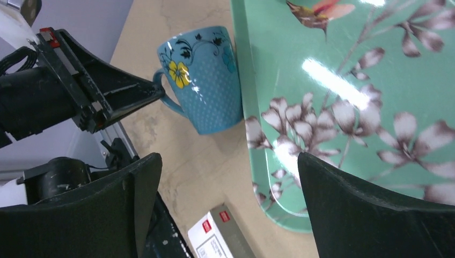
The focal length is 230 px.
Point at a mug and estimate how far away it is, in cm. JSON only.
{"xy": [196, 54], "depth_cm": 22.3}
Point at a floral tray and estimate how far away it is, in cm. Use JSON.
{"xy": [345, 60], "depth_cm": 21.3}
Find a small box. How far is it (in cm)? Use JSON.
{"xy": [215, 236], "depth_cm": 26.5}
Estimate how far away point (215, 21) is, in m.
0.321
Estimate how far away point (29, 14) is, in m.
0.231
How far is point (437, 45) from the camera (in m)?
0.173
